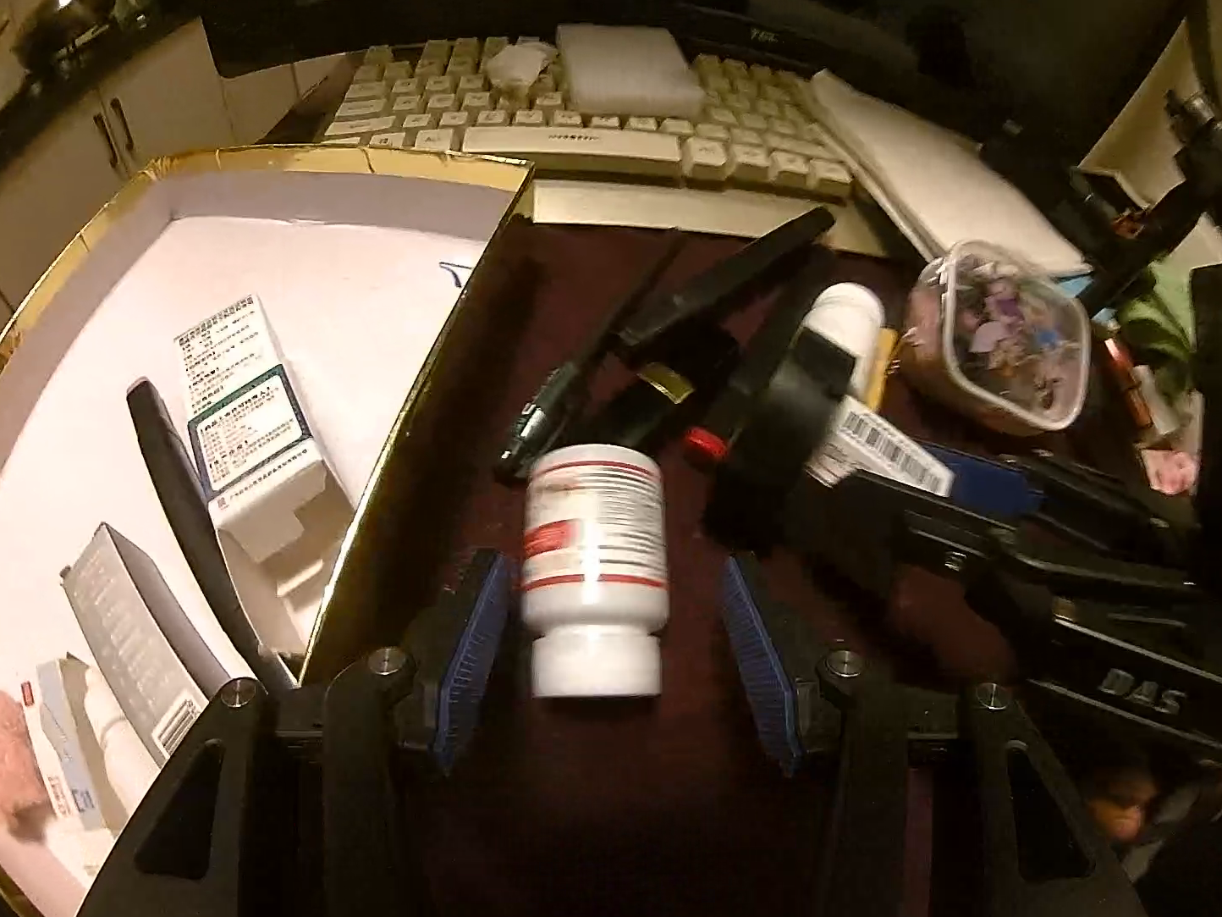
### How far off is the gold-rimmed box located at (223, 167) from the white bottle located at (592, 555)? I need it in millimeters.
Approx. 252 mm.

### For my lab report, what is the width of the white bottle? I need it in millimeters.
Approx. 35 mm.

